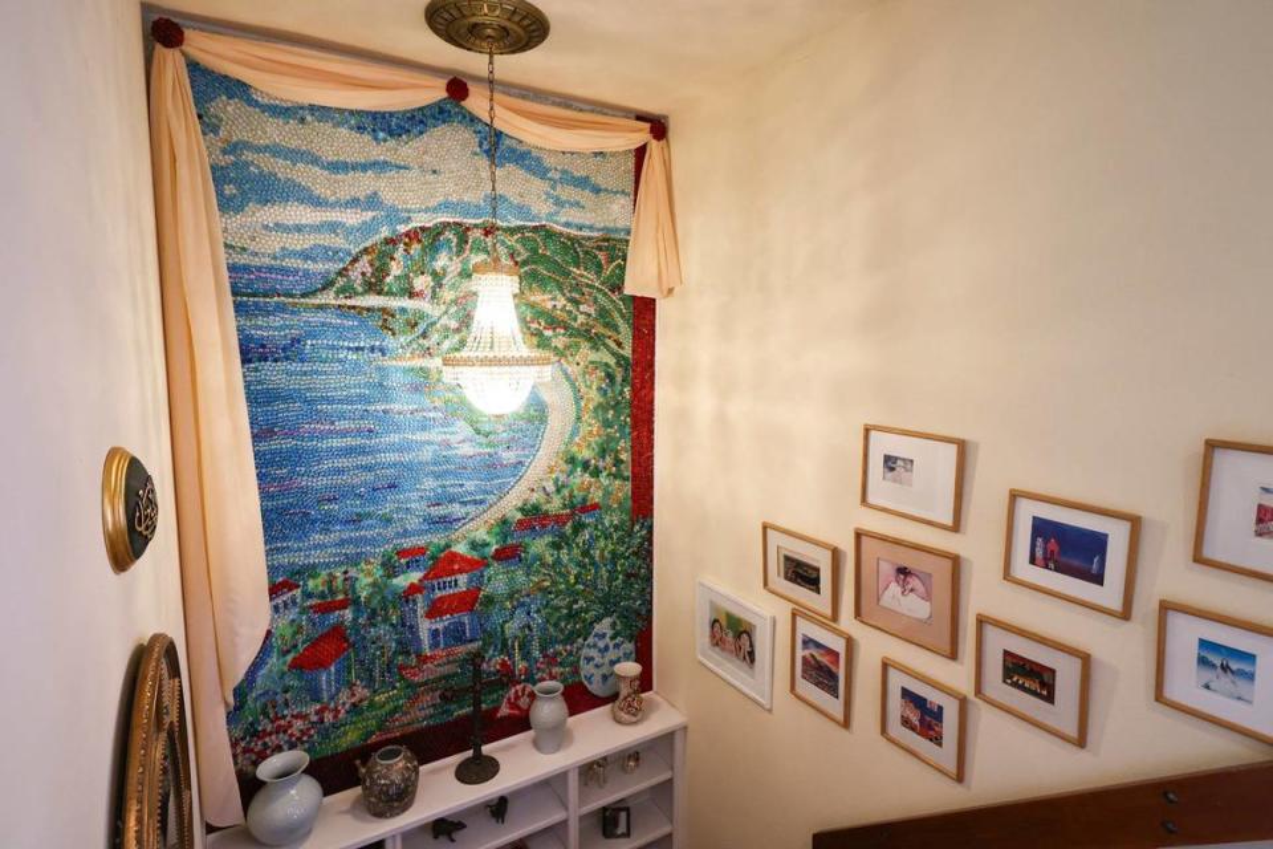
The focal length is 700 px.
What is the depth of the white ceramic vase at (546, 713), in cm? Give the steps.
Opposite edges: (549, 680), (549, 754)
Actual size ~ 28.4 cm
Size in pixels = 754 - 680 = 74 px
Distance from the camera = focal length * actual size / size in pixels = 700 * 28.4 / 74 = 268.6 cm
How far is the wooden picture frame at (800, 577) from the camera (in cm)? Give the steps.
Opposite edges: (763, 522), (836, 619)
Actual size ~ 40.0 cm
Size in pixels = sqrt((836 - 763)**2 + (619 - 522)**2) = 121 px
Distance from the camera = focal length * actual size / size in pixels = 700 * 40.0 / 121 = 231.4 cm
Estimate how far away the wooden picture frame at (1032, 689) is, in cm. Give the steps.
Opposite edges: (977, 614), (1083, 747)
Actual size ~ 40.0 cm
Size in pixels = sqrt((1083 - 977)**2 + (747 - 614)**2) = 170 px
Distance from the camera = focal length * actual size / size in pixels = 700 * 40.0 / 170 = 164.7 cm
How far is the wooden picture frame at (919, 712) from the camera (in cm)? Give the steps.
Opposite edges: (882, 659), (962, 782)
Actual size ~ 40.7 cm
Size in pixels = sqrt((962 - 882)**2 + (782 - 659)**2) = 147 px
Distance from the camera = focal length * actual size / size in pixels = 700 * 40.7 / 147 = 193.8 cm
